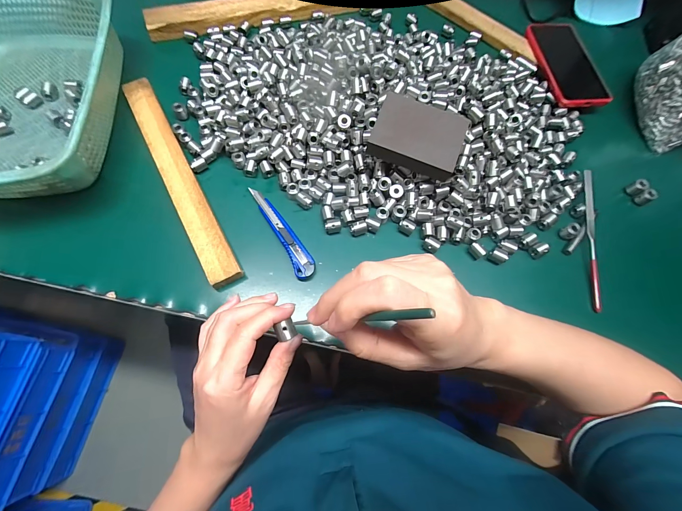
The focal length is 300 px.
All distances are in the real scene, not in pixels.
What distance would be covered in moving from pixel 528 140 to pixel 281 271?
0.373 meters

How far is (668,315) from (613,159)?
0.814ft

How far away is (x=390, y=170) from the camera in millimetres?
365

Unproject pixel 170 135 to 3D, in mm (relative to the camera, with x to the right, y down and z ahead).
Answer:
(-218, -154, 381)

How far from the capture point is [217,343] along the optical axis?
222 mm

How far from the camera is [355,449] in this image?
237 mm

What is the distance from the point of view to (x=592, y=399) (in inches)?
8.88

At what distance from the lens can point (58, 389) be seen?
77.4 cm

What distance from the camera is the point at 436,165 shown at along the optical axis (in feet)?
1.075

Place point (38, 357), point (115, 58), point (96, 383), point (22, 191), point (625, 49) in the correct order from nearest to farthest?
1. point (22, 191)
2. point (115, 58)
3. point (625, 49)
4. point (38, 357)
5. point (96, 383)

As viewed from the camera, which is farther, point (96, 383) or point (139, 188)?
point (96, 383)

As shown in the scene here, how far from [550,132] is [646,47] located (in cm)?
26.0

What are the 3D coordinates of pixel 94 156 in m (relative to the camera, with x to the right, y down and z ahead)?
(-0.292, -0.118, 0.353)

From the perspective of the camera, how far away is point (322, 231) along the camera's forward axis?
14.22 inches

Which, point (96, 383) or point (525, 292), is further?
point (96, 383)

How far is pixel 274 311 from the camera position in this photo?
22.8cm

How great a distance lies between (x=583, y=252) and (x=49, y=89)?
719 millimetres

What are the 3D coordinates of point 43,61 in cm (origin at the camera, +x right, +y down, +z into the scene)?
(-41.4, -27.1, 41.5)

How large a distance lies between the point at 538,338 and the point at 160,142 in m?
0.455

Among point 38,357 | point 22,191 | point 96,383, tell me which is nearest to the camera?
point 22,191

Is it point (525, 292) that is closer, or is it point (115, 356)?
point (525, 292)

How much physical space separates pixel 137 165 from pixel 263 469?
38.3cm

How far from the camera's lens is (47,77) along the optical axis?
41.5 centimetres
